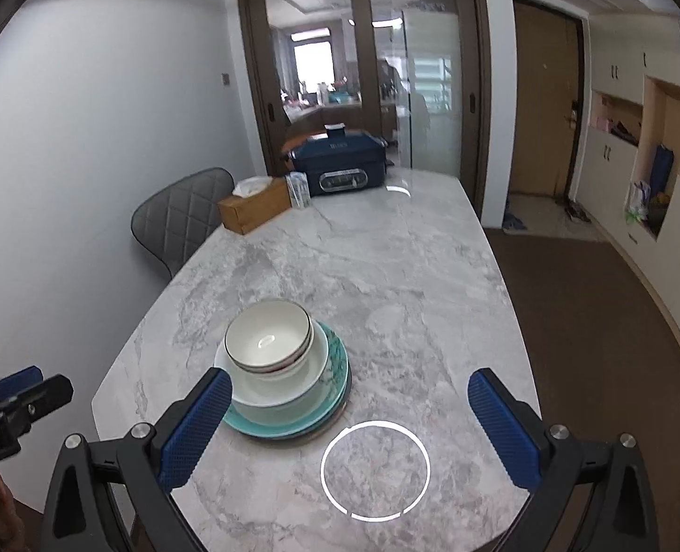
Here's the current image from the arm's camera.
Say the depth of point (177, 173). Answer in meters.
1.221 meters
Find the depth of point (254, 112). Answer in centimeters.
177.8 centimeters
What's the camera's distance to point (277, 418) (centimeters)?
33.5 centimeters
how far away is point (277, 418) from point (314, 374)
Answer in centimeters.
8.0 centimeters
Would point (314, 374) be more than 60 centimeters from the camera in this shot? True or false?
False
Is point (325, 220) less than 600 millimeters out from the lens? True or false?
False
